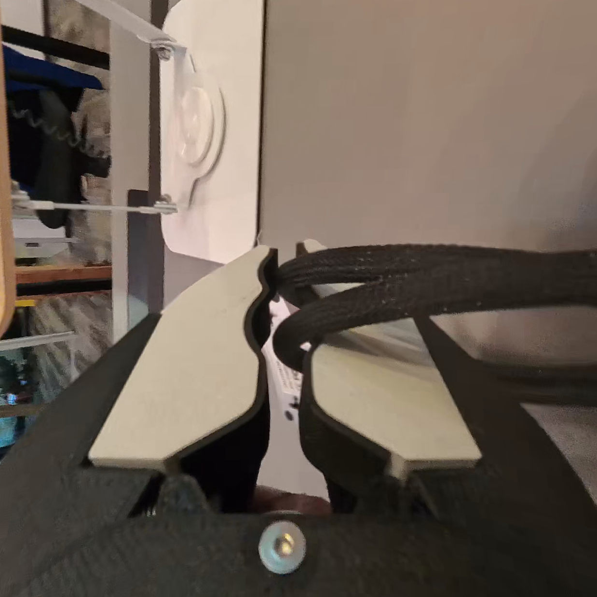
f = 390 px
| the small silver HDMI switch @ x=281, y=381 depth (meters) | 0.287 |
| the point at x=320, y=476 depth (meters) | 0.268 |
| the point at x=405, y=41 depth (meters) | 0.184 |
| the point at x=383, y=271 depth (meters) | 0.075 |
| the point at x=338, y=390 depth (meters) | 0.076 |
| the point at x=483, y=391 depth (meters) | 0.077 |
